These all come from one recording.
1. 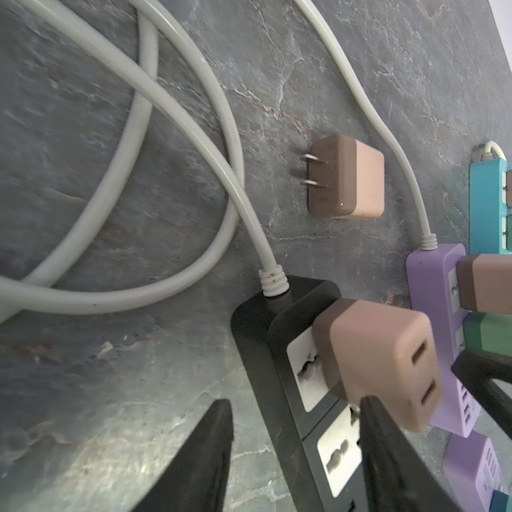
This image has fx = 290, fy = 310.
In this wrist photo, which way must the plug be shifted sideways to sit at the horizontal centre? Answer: left
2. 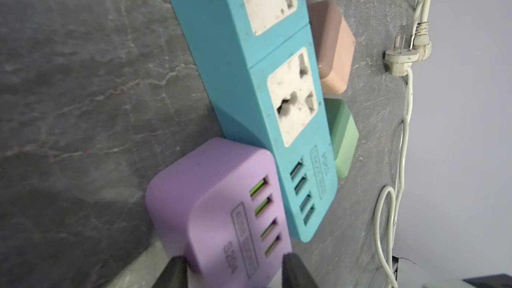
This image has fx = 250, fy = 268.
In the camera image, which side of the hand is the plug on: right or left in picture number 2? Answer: right
